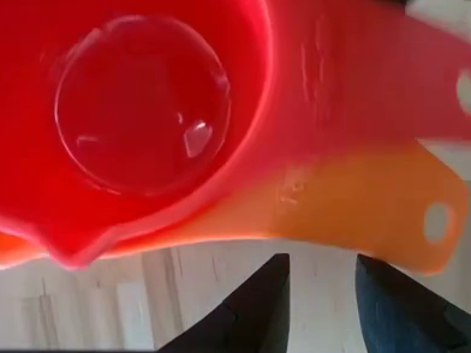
Gripper-to-red cup near (109, 101) alignment offset, please. (in cm) Round it. Use a full sentence. Answer: The gripper is lined up with the red cup near (109, 101) once it moves 7 cm to the left and 4 cm up.
If I'm looking through this camera, how far away is the red cup near (109, 101), in cm? Round it. Use a full sentence. Answer: The camera depth at the red cup near (109, 101) is 12 cm.
